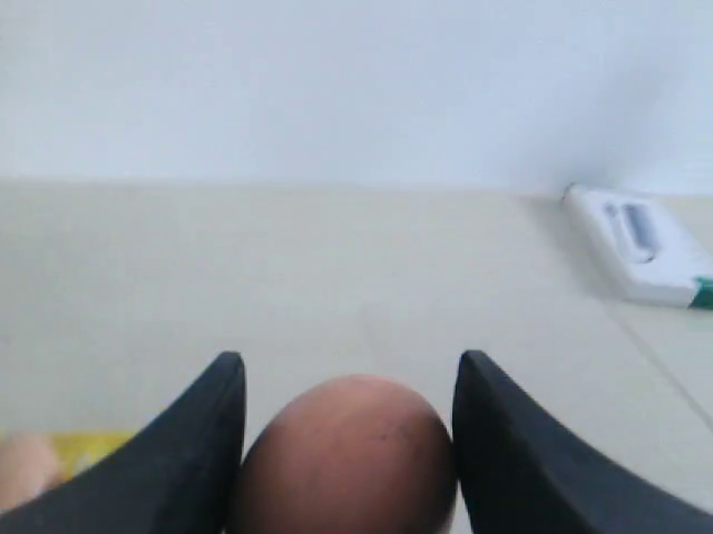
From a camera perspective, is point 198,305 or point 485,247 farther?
point 485,247

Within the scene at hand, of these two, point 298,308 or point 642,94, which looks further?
point 642,94

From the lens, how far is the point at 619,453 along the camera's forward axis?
404mm

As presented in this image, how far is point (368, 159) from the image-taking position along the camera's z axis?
0.62m

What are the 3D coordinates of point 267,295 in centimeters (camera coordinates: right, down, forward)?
(-7.8, 3.1, 48.7)

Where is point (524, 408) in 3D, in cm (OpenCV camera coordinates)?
(2.8, 2.5, 9.4)

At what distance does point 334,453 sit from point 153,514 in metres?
0.04

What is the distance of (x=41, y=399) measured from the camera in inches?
14.63

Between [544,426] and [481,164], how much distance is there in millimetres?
606

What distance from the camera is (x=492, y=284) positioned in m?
0.55

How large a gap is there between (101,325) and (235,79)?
264 millimetres

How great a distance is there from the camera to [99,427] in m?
0.36

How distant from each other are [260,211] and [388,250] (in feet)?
0.48

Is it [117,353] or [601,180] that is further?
[601,180]

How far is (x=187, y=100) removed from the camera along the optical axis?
0.54 m

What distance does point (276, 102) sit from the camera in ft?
1.84

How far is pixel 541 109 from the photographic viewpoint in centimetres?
63.4

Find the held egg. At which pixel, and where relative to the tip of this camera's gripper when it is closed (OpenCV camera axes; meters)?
[345,451], offset (-0.001, 0.001, -0.025)
